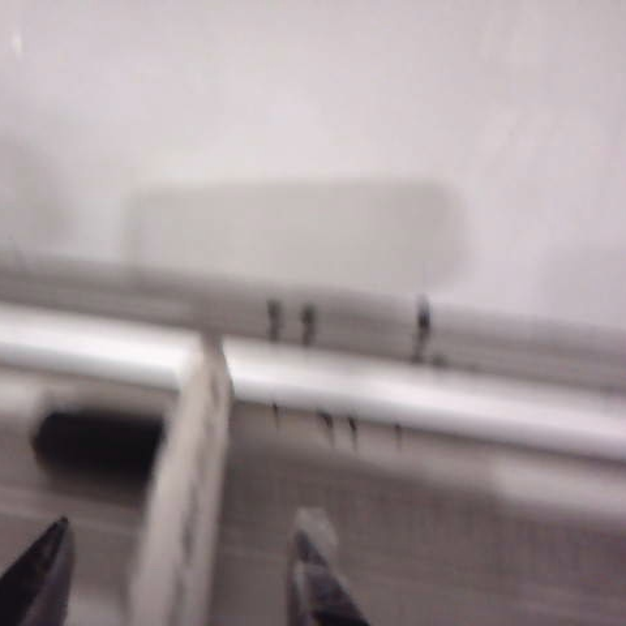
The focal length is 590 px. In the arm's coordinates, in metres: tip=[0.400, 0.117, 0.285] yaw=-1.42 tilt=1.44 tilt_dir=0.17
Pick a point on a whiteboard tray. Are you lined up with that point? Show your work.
Whiteboard tray: at (485, 406)
Where the gripper would land if it went straight down: (193, 614)
Error right in the image: about 0.074 m
Error up in the image: about 0.047 m
Image right, in the arm's axes = (cos(yaw), sin(yaw)) = (cos(-1.42), sin(-1.42)) = (0.150, -0.989)
Image up, in the arm's axes = (-sin(yaw), cos(yaw)) = (0.989, 0.150)
Move = error right * image right + error up * image up = 0.074 * (0.150, -0.989) + 0.047 * (0.989, 0.150) = (0.058, -0.066) m
New position = tip + move = (0.400, 0.117) + (0.058, -0.066) = (0.458, 0.051) m
Length of the move = sqrt(0.058^2 + (-0.066)^2) = 0.088 m
Lined up (within 0.02 m)? 0.088 >= 0.02, so no
